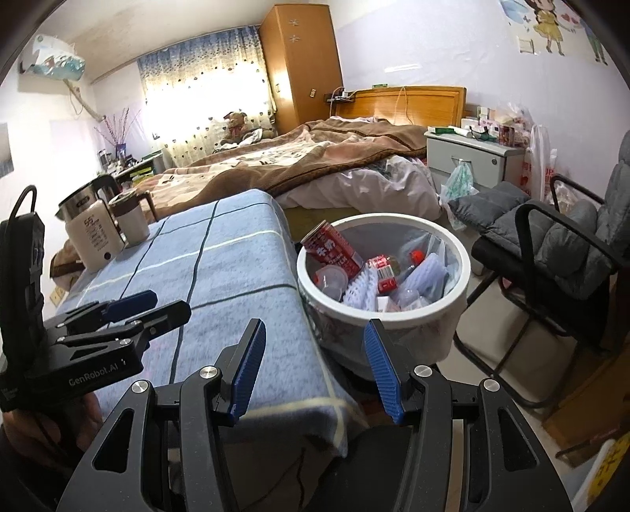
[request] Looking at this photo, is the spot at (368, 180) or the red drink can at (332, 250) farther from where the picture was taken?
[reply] The spot at (368, 180).
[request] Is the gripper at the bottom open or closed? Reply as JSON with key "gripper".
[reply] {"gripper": "open"}
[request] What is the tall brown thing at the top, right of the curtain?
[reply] It is a wooden wardrobe.
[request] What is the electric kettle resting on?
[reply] The kettle is on a table covered with a blue cloth.
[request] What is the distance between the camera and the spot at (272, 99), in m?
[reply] 2.35 m.
